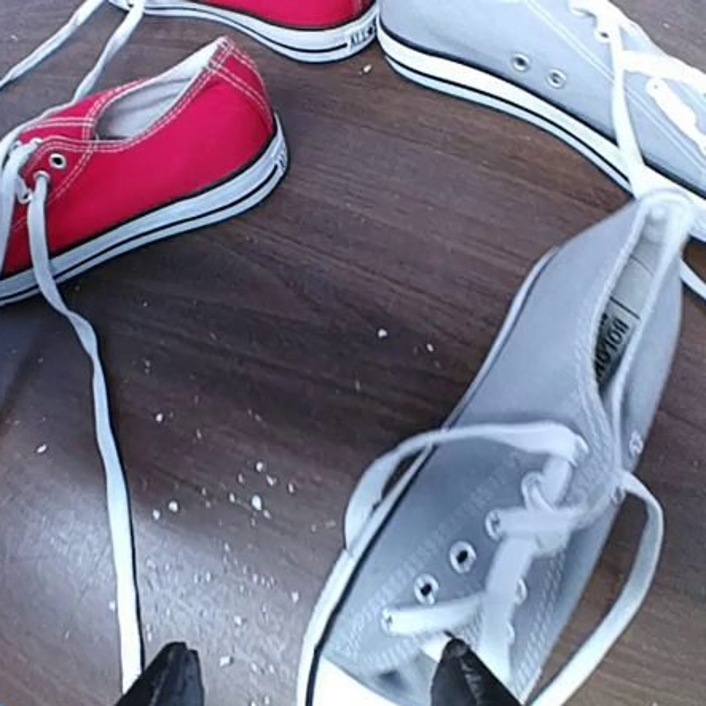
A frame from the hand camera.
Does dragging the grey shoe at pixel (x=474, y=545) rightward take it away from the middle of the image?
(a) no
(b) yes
b
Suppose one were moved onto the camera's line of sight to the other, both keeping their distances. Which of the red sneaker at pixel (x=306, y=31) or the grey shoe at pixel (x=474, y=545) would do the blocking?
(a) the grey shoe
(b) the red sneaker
a
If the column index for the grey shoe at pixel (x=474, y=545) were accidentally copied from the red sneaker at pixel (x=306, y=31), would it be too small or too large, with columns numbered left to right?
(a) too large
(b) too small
b
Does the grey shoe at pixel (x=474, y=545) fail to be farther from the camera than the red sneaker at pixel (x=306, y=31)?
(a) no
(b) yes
b
